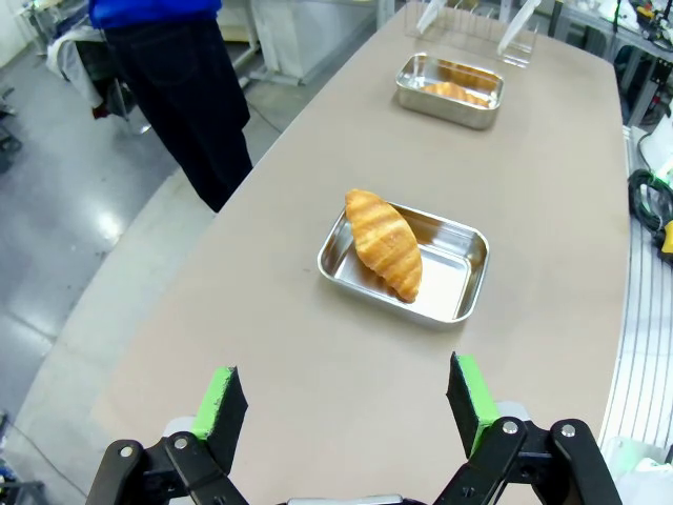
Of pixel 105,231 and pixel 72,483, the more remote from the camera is pixel 105,231.
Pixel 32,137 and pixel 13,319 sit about 176 cm from each other.
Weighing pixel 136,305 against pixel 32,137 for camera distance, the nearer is pixel 136,305.
